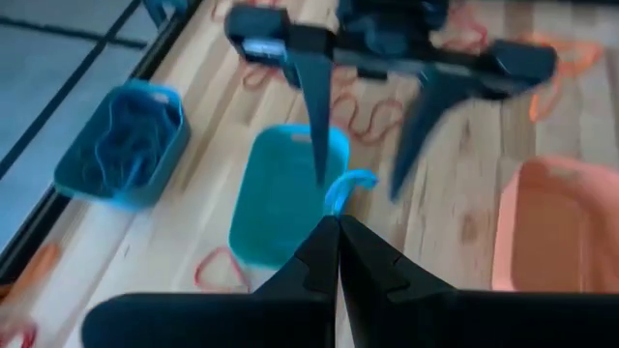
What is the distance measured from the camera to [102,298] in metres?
0.334

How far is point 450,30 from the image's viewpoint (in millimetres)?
472

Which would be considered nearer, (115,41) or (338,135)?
(338,135)

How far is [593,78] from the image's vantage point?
0.412 metres

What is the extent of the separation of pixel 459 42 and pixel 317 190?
0.316m

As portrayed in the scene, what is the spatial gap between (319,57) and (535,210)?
0.303 meters

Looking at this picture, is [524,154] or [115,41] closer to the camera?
[524,154]

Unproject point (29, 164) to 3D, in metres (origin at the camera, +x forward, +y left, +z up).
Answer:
(1.477, 1.344, 0.057)

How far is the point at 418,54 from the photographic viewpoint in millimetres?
181

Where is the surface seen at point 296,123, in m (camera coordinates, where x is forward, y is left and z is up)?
(0.417, 0.020, 0.071)

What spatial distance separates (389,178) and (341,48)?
0.214 m

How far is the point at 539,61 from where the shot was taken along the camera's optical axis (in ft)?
0.530

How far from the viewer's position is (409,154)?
0.185 m

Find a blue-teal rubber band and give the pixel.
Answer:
[347, 187]

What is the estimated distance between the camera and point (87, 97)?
1.643 meters

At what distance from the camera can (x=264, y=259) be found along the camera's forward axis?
32.3cm

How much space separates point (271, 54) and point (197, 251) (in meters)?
0.246

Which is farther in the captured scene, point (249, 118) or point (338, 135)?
point (249, 118)
